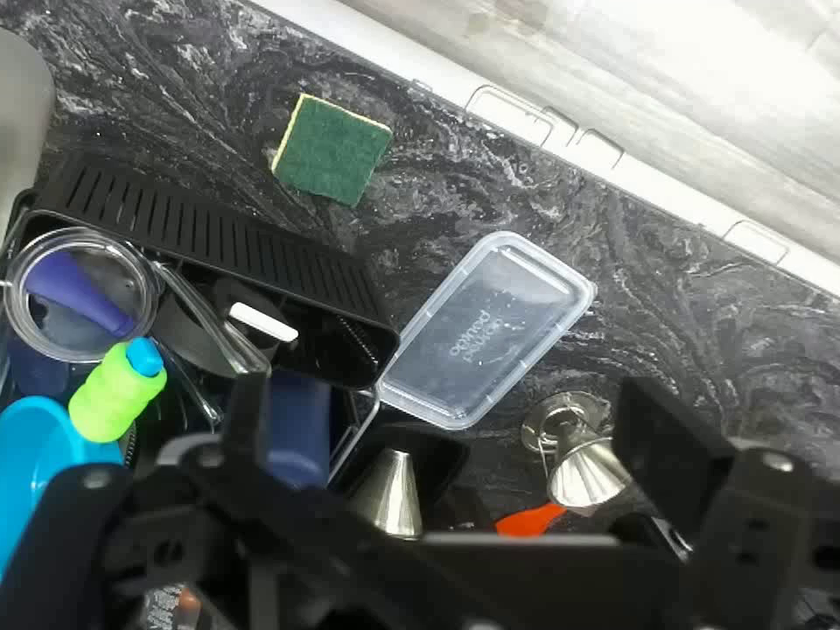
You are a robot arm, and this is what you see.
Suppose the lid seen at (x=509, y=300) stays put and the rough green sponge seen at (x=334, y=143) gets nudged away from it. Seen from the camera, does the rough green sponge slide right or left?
left
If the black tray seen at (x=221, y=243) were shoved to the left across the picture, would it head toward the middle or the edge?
the edge
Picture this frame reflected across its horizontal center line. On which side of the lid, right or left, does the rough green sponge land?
left
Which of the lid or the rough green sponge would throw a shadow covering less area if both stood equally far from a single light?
the rough green sponge
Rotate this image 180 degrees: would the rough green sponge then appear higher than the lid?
no
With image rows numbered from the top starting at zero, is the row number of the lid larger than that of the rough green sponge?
yes
